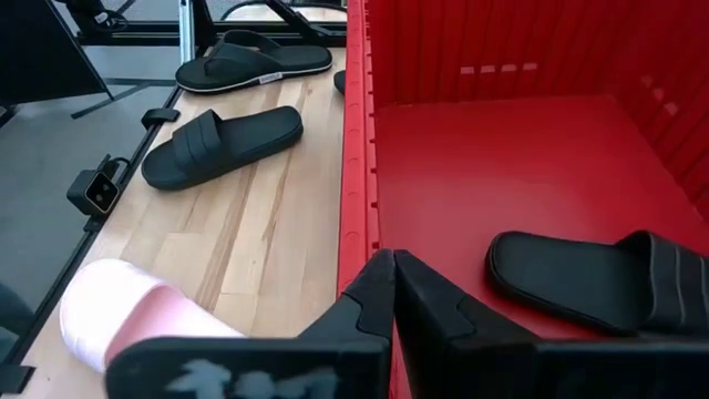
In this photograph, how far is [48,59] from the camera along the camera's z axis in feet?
5.99

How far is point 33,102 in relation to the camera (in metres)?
1.99

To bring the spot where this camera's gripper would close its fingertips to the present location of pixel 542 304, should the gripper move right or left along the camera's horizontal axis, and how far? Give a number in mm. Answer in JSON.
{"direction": "right", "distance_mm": 177}

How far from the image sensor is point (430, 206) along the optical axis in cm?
47.2

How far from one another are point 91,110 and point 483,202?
224.2 cm

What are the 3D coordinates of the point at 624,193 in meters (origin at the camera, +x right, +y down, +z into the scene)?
(0.349, -0.011, 0.459)

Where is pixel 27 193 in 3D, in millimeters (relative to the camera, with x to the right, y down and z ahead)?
(-1489, -37, 1595)

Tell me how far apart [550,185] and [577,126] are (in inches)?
5.33

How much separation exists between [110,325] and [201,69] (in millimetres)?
473

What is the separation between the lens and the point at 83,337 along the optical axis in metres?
0.34

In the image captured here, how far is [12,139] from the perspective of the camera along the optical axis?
1.83m

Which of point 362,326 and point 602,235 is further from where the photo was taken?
point 602,235

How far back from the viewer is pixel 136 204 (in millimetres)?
495

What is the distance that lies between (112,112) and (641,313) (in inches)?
91.87

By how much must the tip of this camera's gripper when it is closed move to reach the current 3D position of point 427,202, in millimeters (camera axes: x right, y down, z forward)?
(84, -18, 368)

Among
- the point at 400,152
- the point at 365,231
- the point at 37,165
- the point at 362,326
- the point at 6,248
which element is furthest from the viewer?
the point at 37,165

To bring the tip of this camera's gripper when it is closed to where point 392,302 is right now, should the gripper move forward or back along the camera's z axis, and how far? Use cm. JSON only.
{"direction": "back", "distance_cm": 3.9}

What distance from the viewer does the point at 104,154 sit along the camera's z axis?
68.16 inches

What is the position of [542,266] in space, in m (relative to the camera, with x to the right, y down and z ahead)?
(0.198, 0.069, 0.377)

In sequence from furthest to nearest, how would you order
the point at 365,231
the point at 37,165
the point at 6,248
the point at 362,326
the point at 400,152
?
the point at 37,165 → the point at 6,248 → the point at 400,152 → the point at 365,231 → the point at 362,326

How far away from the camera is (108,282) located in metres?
0.38

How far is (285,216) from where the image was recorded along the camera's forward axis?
0.48m

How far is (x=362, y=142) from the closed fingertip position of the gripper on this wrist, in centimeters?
17.5

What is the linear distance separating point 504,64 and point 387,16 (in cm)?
20.0

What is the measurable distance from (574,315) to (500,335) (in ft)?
1.18

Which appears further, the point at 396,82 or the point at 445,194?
the point at 396,82

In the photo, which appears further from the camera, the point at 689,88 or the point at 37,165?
the point at 37,165
